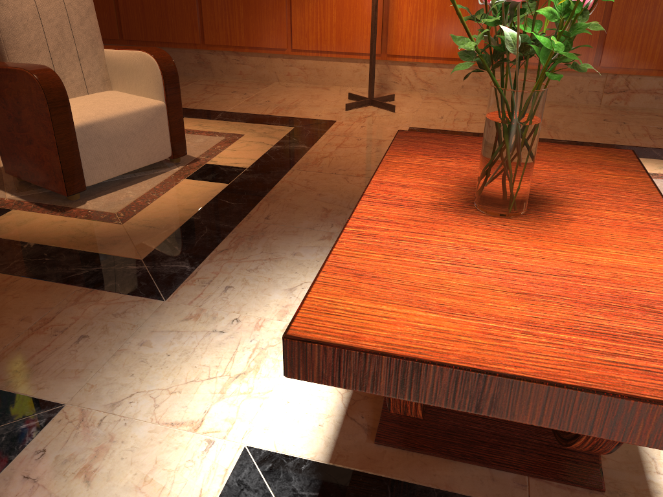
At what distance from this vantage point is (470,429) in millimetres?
1405

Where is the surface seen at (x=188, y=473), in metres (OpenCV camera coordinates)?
(-0.33, 0.56, 1.31)

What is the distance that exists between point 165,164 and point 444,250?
7.56 ft

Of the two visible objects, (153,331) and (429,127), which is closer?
(153,331)

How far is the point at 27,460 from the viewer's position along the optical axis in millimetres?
1334

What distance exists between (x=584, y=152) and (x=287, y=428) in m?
1.17

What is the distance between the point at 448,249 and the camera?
45.6 inches

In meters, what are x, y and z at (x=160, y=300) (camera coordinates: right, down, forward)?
(-0.58, 0.25, 1.94)

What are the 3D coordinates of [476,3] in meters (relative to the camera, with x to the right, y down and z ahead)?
(1.09, -1.66, 4.29)

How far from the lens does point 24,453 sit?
4.43ft

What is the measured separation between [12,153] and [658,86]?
4281 mm

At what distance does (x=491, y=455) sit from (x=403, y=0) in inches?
150

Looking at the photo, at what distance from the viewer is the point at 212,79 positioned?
505 centimetres

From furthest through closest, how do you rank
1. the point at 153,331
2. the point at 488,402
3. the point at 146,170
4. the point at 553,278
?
the point at 146,170 > the point at 153,331 > the point at 553,278 > the point at 488,402

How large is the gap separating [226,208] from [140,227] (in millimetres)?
387

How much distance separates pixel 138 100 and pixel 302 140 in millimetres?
1026

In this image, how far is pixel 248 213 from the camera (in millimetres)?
2571

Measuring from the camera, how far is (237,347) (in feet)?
5.63

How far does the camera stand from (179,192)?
277 centimetres

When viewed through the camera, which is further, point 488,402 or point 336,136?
point 336,136

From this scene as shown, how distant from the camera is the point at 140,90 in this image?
299 cm

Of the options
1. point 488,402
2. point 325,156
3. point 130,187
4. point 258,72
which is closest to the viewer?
point 488,402

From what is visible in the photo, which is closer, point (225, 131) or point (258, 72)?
point (225, 131)
